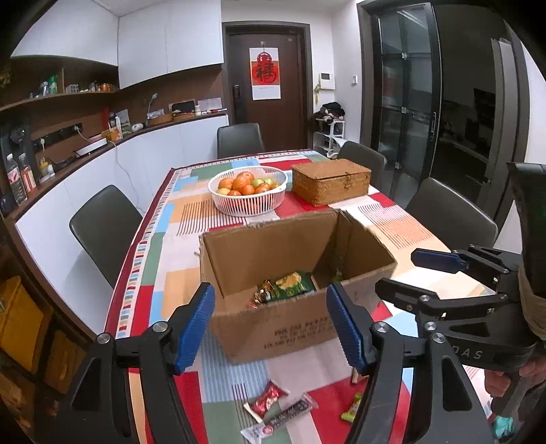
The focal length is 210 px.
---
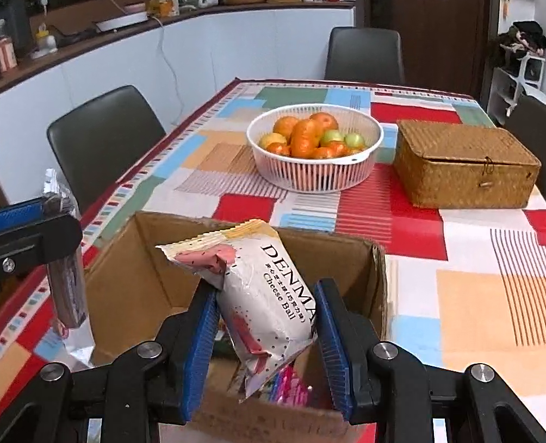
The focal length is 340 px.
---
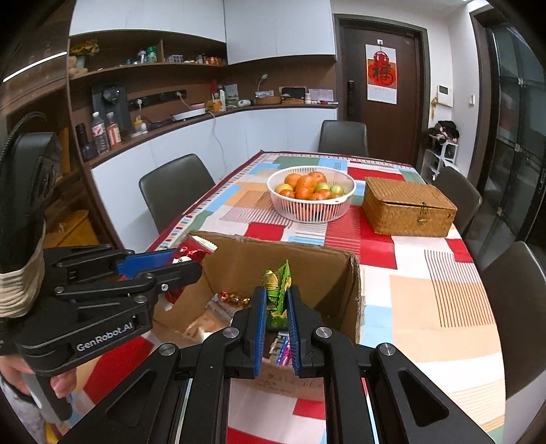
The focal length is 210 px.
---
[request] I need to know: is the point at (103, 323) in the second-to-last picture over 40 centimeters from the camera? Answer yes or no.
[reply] no
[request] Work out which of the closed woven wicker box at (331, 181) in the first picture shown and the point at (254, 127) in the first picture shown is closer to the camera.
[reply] Of the two, the closed woven wicker box at (331, 181) in the first picture shown and the point at (254, 127) in the first picture shown, the one nearest the camera is the closed woven wicker box at (331, 181) in the first picture shown.
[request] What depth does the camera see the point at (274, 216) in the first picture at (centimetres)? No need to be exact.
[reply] Along the camera's viewing axis, the point at (274, 216) in the first picture is 60 centimeters out.
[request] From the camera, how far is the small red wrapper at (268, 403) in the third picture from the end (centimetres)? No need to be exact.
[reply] The camera sees the small red wrapper at (268, 403) in the third picture from the end at a depth of 21 centimeters.
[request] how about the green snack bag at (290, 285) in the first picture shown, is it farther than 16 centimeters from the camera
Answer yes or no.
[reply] yes
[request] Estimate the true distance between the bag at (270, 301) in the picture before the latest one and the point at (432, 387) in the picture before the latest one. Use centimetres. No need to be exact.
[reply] The point at (432, 387) in the picture before the latest one lies at a distance from the bag at (270, 301) in the picture before the latest one of about 5 centimeters.
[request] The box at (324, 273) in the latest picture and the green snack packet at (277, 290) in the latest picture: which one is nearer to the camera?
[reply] Weighing the box at (324, 273) in the latest picture against the green snack packet at (277, 290) in the latest picture for camera distance, the nearer is the green snack packet.
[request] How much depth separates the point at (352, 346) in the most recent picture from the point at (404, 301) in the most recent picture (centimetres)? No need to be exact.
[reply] The point at (404, 301) in the most recent picture is more remote from the camera than the point at (352, 346) in the most recent picture by 26 centimeters.
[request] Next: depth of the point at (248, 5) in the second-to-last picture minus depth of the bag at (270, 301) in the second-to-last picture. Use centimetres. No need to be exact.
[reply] The point at (248, 5) in the second-to-last picture is farther from the camera than the bag at (270, 301) in the second-to-last picture by 159 centimeters.
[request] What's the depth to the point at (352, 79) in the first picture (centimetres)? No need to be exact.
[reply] The depth of the point at (352, 79) in the first picture is 158 centimeters.
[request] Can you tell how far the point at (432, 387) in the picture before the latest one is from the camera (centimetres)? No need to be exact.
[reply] The range from the camera to the point at (432, 387) in the picture before the latest one is 7 centimeters.
